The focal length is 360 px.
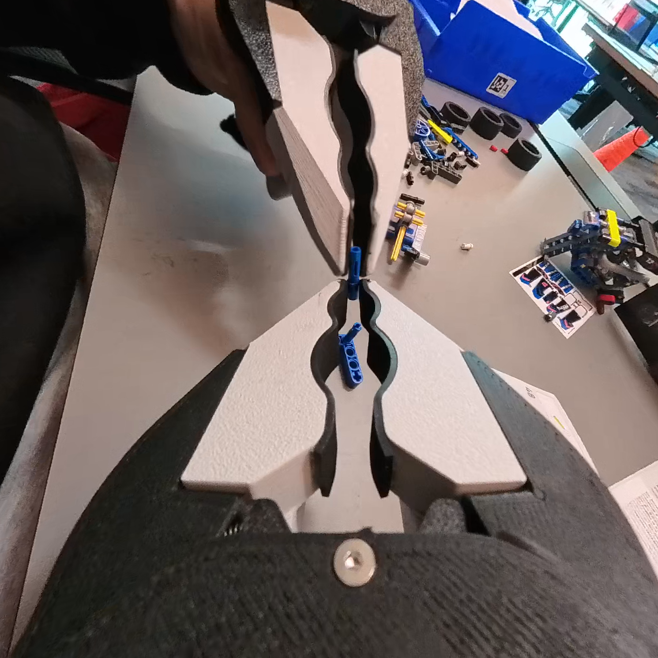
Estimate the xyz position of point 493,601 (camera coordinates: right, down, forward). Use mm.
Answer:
(22, 35, 46)

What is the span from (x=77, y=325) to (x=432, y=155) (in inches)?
14.15

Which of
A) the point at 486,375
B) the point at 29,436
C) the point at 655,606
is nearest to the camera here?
the point at 655,606

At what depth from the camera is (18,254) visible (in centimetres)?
18.1

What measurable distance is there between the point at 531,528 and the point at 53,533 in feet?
0.510

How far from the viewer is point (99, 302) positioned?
0.593 feet

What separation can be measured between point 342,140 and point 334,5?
50 mm

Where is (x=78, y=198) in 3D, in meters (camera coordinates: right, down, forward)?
(-0.147, -0.078, 0.220)

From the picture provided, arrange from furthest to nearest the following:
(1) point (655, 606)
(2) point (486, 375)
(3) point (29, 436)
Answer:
1. (3) point (29, 436)
2. (2) point (486, 375)
3. (1) point (655, 606)

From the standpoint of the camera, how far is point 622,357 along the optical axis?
323 mm

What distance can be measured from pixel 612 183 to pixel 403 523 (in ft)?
2.390

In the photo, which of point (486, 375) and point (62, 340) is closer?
point (486, 375)

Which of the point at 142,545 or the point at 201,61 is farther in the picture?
the point at 201,61

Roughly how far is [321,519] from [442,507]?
123mm

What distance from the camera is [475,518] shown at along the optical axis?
59 mm

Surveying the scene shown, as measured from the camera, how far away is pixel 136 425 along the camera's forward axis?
16.0 cm

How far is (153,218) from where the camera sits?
21.6 cm

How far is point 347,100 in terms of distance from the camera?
152 millimetres

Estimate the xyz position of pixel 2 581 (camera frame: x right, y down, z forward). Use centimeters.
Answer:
(-13.6, 10.6, 16.6)

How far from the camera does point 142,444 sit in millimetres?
74

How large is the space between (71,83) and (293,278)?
10.53 inches

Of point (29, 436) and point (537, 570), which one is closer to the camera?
point (537, 570)

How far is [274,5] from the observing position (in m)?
0.129
